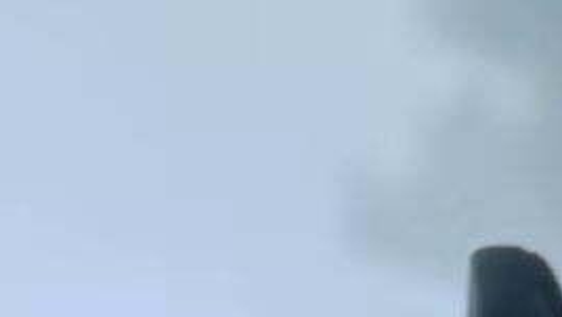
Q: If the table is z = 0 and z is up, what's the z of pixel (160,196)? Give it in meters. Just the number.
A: 0.000
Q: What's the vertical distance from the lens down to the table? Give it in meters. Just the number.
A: 0.441
